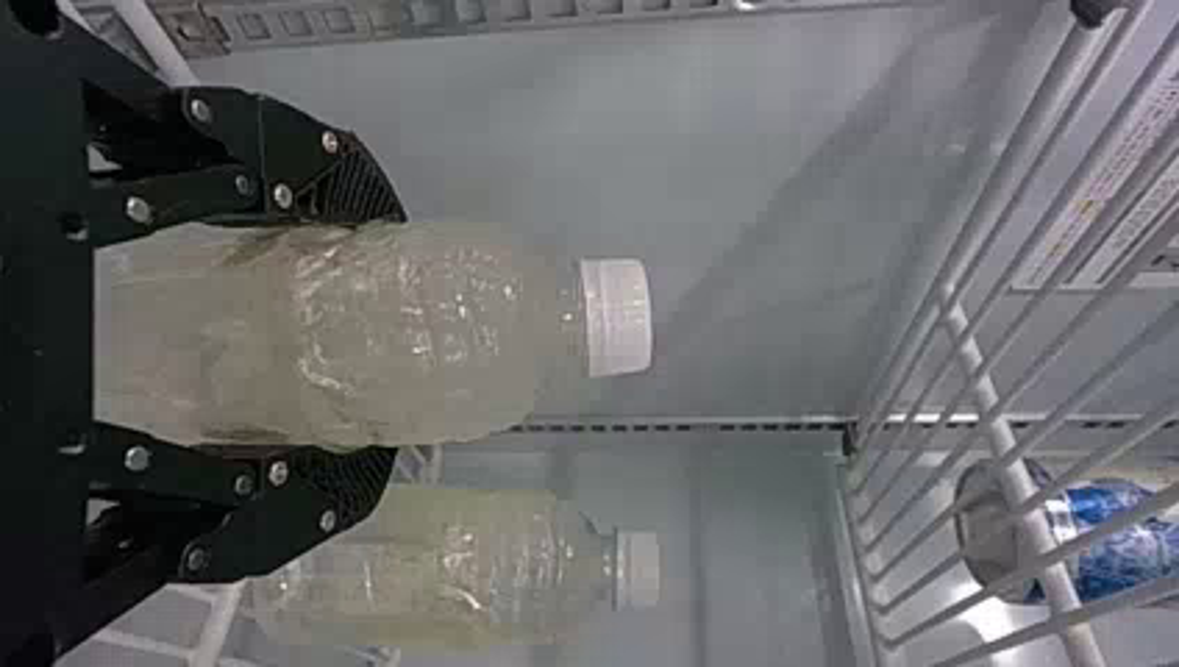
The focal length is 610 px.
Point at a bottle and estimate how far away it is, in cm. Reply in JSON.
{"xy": [379, 334], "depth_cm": 13.8}
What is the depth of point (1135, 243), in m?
0.253
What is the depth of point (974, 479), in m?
0.239
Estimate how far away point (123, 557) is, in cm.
10.1
